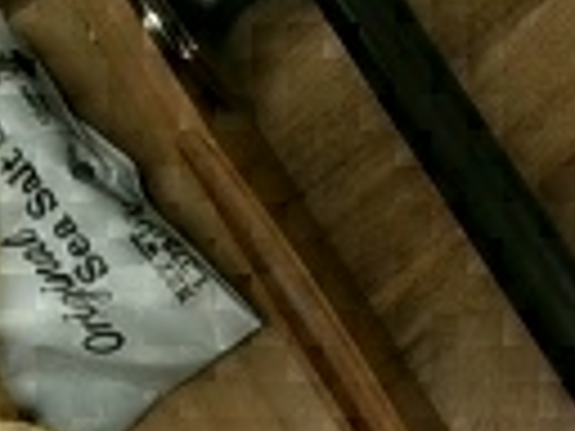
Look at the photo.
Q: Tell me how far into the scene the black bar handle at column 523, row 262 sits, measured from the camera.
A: I'd estimate 361 mm.
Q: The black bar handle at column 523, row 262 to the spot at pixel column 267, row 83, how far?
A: Just about 128 mm.
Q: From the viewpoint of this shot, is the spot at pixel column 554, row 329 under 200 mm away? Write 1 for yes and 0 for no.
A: 0
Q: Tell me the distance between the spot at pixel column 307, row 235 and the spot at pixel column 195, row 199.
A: Straight line: 39 mm.
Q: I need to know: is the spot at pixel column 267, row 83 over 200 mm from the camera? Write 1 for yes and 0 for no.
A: 1
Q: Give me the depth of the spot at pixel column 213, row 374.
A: Roughly 429 mm from the viewpoint.
